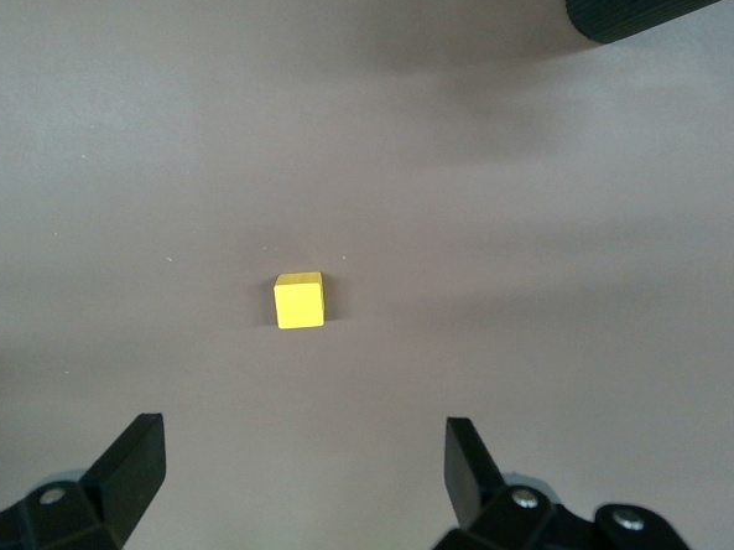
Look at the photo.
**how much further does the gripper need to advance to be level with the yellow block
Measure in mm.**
343 mm

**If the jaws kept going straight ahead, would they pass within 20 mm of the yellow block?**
No

